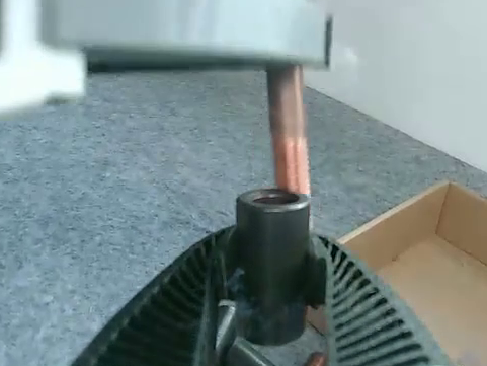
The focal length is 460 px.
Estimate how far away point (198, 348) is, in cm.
8.3
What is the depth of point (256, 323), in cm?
11.4
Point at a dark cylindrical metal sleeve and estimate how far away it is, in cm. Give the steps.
Location: (271, 241)
Edges: (271, 189), (271, 344)
Apparent size = 344 - 189 = 155 px
Actual size: about 3.9 cm
Depth = focal length * actual size / apparent size = 460 * 3.9 / 155 = 11.6 cm
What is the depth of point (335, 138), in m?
0.516
